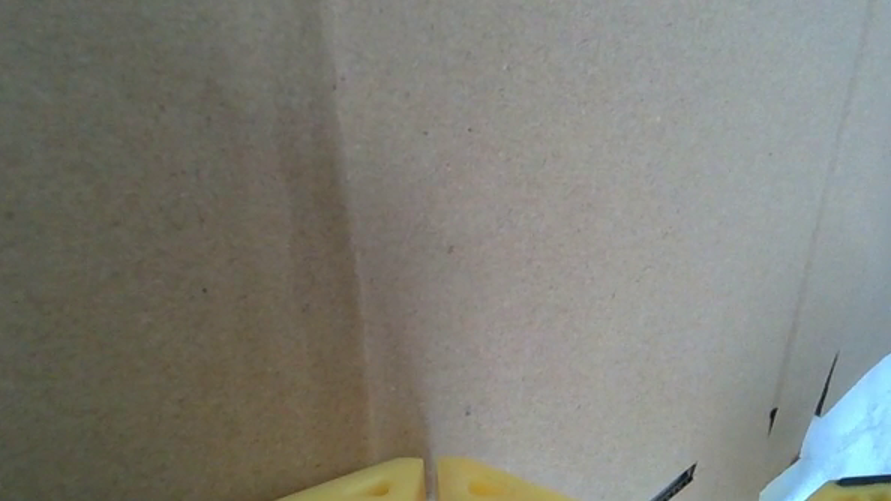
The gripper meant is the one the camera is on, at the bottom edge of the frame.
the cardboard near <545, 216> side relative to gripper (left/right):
right
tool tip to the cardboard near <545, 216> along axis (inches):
0.8
